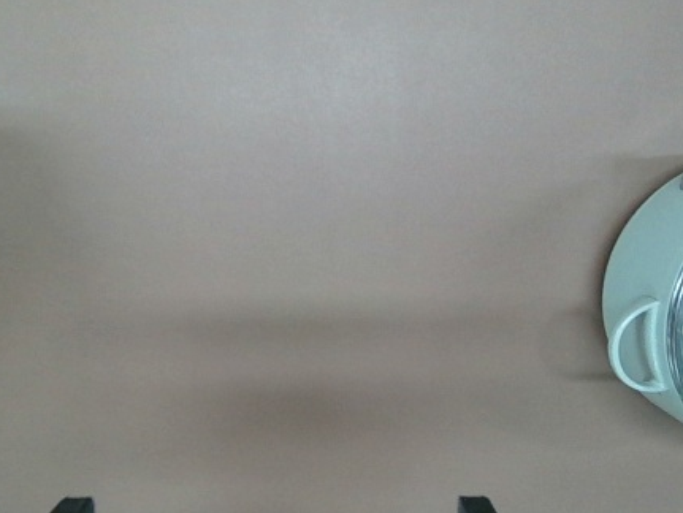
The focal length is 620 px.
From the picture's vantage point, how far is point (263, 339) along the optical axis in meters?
0.585

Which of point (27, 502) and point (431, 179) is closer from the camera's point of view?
point (431, 179)

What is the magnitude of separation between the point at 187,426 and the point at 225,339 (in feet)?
0.323

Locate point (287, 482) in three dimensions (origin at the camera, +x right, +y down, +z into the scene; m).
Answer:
(-0.054, 0.226, 0.605)

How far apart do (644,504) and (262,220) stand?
47.1 centimetres

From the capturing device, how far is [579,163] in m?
0.567

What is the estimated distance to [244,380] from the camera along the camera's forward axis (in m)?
0.590

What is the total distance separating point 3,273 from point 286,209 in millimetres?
278

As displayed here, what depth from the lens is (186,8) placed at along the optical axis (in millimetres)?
543

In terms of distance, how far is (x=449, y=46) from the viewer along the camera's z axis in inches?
21.68

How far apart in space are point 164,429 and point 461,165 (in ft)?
1.258

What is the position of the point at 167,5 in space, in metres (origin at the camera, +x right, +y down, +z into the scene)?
(-0.154, -0.221, 0.542)

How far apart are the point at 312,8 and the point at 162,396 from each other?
0.388 meters

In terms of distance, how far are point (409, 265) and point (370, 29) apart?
21.4cm

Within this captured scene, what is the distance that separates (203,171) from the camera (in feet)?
1.845

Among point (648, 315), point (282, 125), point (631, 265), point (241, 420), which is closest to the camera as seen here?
point (648, 315)

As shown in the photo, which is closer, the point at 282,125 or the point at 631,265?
the point at 631,265

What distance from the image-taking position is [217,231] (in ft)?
1.871

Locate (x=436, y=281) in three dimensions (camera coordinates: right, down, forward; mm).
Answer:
(88, 24, 580)

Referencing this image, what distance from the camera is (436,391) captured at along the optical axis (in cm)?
59.4

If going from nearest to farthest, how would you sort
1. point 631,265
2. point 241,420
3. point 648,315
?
point 648,315 < point 631,265 < point 241,420

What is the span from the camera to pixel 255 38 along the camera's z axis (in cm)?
54.7

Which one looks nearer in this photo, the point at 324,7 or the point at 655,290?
the point at 655,290
